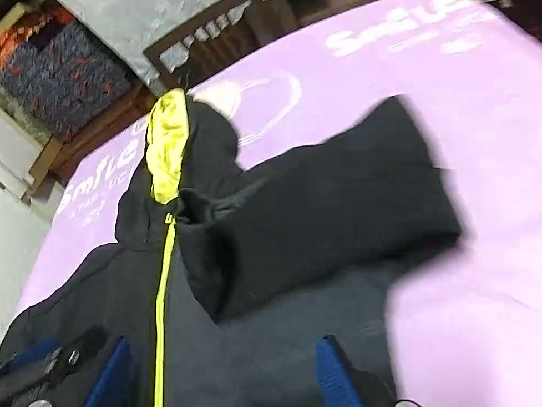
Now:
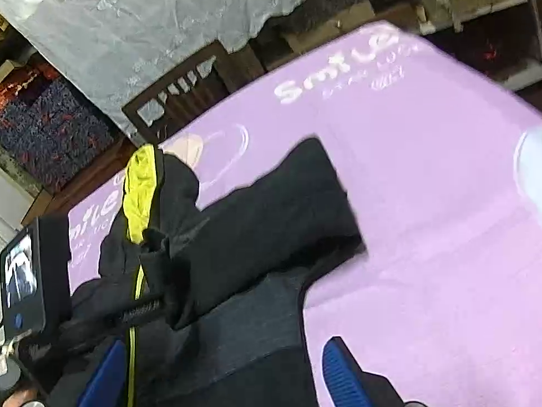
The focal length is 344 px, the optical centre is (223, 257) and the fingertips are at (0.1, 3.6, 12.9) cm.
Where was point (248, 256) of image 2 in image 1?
[321, 238]
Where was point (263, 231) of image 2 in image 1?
[343, 208]
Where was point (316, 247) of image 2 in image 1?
[415, 240]
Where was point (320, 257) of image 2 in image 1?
[413, 250]
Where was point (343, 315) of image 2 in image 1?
[443, 328]
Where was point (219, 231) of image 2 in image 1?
[279, 202]
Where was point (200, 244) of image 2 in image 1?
[250, 215]
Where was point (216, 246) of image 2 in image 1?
[273, 220]
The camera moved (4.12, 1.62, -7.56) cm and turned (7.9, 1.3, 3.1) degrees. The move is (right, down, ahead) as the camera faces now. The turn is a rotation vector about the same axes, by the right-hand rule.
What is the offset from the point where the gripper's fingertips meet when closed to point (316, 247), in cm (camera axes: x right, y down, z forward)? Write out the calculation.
Same point in image 1: (415, 240)
Lens distortion: too large to triangulate
Depth ≈ 27.7 cm
Right of the camera ≈ 7.7 cm
Down from the camera ≈ -0.8 cm
Offset = (right, down, depth) − fingertips = (7.7, -0.8, 27.7) − (0.1, 3.6, 12.9) = (7.6, -4.4, 14.8) cm
Between the fingers? no
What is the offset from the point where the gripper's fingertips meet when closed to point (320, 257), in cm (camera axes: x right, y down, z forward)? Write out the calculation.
Same point in image 1: (413, 250)
Lens distortion: too large to triangulate
Depth ≈ 27.9 cm
Right of the camera ≈ 8.1 cm
Down from the camera ≈ 0.1 cm
Offset = (right, down, depth) − fingertips = (8.1, 0.1, 27.9) − (0.1, 3.6, 12.9) = (8.0, -3.5, 15.0) cm
Between the fingers? no
